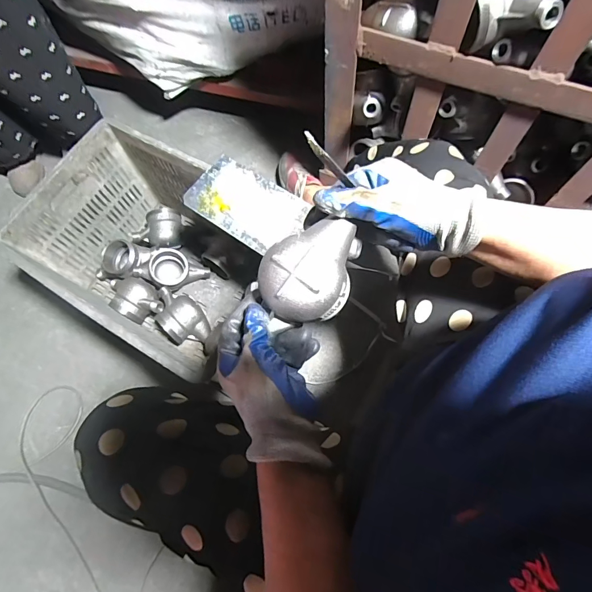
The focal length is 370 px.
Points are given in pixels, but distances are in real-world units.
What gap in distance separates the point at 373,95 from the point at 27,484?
96.4cm

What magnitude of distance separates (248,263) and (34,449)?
1.901 feet

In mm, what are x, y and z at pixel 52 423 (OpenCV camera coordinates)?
(-507, 266, 778)

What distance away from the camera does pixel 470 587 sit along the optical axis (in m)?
0.151

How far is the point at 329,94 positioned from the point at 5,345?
0.868 m

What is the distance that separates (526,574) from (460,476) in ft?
0.159

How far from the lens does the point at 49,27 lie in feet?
2.347

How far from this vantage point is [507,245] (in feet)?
1.046

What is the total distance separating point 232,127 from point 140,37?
0.298m

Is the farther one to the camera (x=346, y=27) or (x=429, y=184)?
(x=346, y=27)

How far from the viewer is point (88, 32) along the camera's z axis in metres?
0.865

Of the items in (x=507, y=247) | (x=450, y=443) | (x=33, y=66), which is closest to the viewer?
(x=450, y=443)

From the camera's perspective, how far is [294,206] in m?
0.627

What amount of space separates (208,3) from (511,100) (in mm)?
607

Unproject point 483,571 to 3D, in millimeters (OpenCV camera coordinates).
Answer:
(75, 110, 149)

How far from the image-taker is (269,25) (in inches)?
31.85

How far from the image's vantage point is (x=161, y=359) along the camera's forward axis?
0.548m

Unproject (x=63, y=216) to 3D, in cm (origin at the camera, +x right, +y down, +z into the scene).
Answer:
(-45.6, -15.7, 73.3)

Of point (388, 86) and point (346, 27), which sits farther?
point (388, 86)

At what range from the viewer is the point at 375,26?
51.4 cm

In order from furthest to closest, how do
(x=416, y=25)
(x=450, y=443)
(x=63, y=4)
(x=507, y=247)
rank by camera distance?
(x=63, y=4)
(x=416, y=25)
(x=507, y=247)
(x=450, y=443)

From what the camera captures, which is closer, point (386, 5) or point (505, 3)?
point (505, 3)

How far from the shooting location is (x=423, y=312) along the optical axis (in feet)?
1.505
